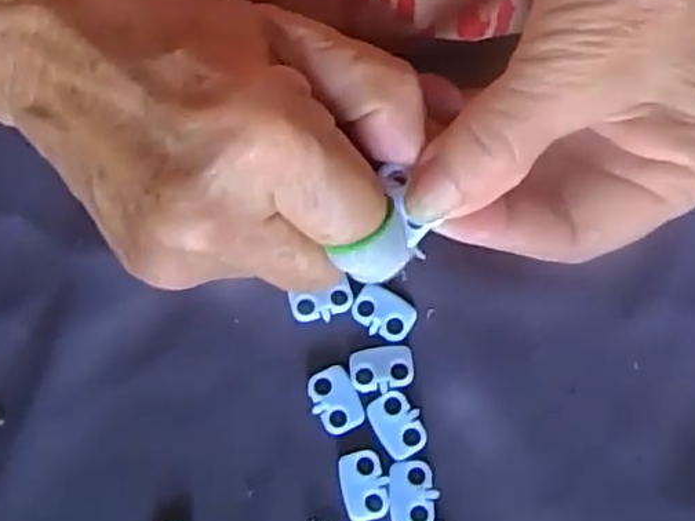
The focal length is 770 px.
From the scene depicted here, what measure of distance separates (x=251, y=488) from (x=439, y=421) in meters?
0.06

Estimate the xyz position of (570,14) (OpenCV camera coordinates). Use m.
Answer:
(0.051, -0.057, 0.174)

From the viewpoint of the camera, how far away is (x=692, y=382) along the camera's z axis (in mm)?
218

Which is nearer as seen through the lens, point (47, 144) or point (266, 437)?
point (47, 144)

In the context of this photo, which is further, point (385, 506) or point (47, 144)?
point (385, 506)

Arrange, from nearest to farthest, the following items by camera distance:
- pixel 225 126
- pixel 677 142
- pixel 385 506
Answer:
pixel 225 126 < pixel 677 142 < pixel 385 506

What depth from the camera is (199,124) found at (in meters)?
0.17

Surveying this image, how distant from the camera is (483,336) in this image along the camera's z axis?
227 millimetres

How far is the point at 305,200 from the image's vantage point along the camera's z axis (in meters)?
0.17

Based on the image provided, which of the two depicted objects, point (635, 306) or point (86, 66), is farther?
point (635, 306)

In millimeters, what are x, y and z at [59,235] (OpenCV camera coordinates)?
(-88, -8, 242)

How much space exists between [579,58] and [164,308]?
0.14 metres

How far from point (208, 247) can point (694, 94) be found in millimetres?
121

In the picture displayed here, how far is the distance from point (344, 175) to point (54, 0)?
0.253 ft

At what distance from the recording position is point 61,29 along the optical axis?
0.18m

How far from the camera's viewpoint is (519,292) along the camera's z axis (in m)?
0.23

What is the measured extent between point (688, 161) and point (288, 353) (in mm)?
122

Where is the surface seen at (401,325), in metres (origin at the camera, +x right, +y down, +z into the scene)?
(0.016, 0.019, 0.229)

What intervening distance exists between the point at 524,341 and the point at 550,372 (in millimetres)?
12

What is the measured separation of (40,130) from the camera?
0.628ft

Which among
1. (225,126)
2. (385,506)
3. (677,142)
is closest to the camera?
(225,126)

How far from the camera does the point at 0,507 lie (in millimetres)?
225

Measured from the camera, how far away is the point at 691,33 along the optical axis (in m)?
0.17
